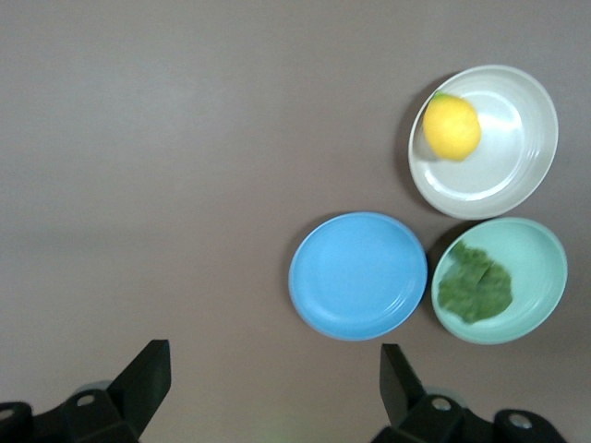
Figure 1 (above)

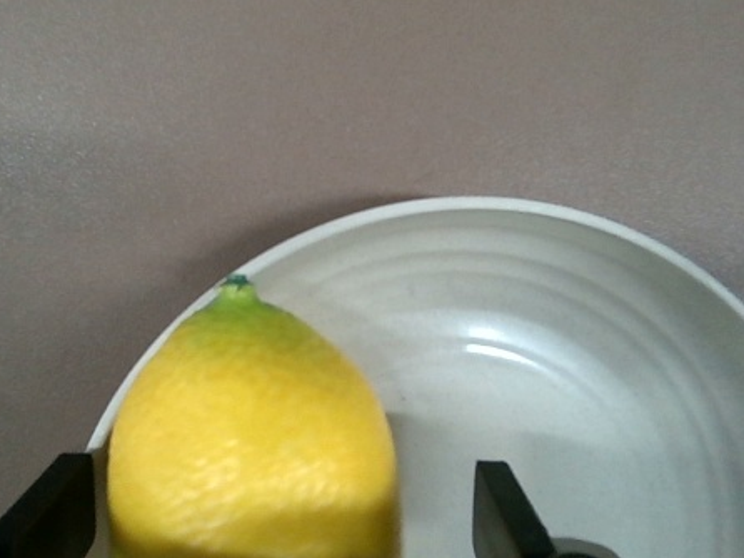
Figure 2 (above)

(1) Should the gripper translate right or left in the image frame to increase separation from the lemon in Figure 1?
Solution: left
